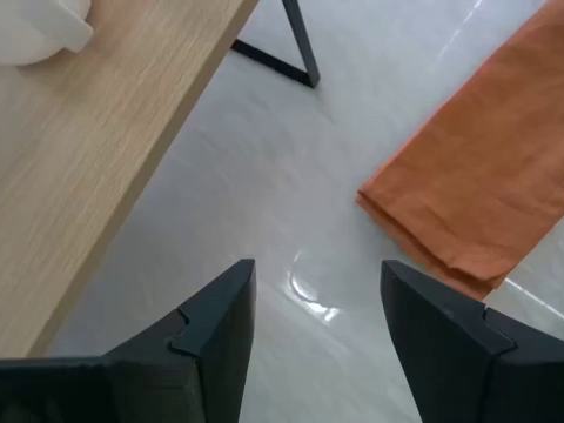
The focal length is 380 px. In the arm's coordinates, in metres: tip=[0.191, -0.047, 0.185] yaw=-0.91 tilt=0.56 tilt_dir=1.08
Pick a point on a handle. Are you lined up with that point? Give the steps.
Handle: pixel (60, 31)
Where the gripper would land: (368, 269)
Offset right in the picture ≈ -0.108 m
Offset up in the picture ≈ 0.097 m
Picture right, in the arm's axes = (cos(yaw), sin(yaw)) = (cos(-0.91), sin(-0.91)) = (0.614, -0.790)
Picture up, in the arm's axes = (-sin(yaw), cos(yaw)) = (0.790, 0.614)
Move = offset right × picture right + offset up × picture up = -0.108 × (0.614, -0.790) + 0.097 × (0.790, 0.614) = (0.010, 0.145) m
Goal = tip + move = (0.191, -0.047) + (0.010, 0.145) = (0.201, 0.098) m
Distance to move = √(0.010² + 0.145²) = 0.145 m
Lined up (within 0.02 m)? 0.145 ≥ 0.02, so no
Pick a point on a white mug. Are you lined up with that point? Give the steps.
White mug: pixel (9, 31)
Where the gripper would land: (368, 269)
Offset right in the picture ≈ -0.145 m
Offset up in the picture ≈ 0.107 m
Picture right, in the arm's axes = (cos(yaw), sin(yaw)) = (cos(-0.91), sin(-0.91)) = (0.614, -0.790)
Picture up, in the arm's axes = (-sin(yaw), cos(yaw)) = (0.790, 0.614)
Move = offset right × picture right + offset up × picture up = -0.145 × (0.614, -0.790) + 0.107 × (0.790, 0.614) = (-0.004, 0.180) m
Goal = tip + move = (0.191, -0.047) + (-0.004, 0.180) = (0.187, 0.133) m
Distance to move = √((-0.004)² + 0.180²) = 0.180 m
Lined up (within 0.02 m)? 0.180 ≥ 0.02, so no
